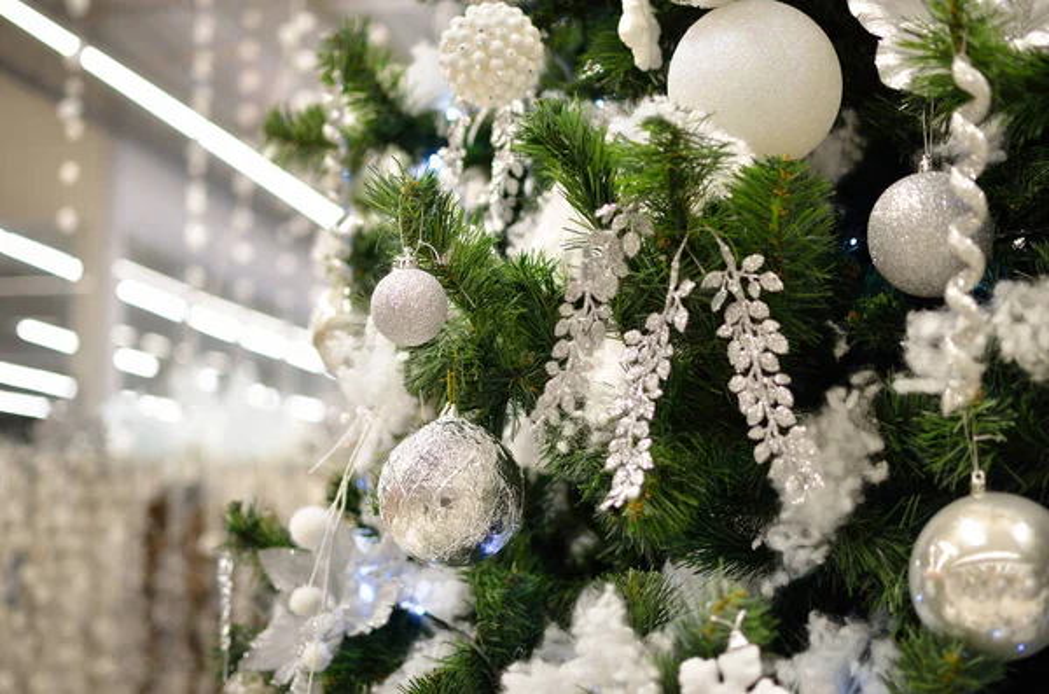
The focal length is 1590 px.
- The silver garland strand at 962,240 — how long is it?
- About 17 cm.
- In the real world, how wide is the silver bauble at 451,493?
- About 8 cm across.
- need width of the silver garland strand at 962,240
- roughly 2 cm
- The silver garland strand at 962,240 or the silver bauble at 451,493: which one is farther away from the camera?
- The silver bauble, I'd say.
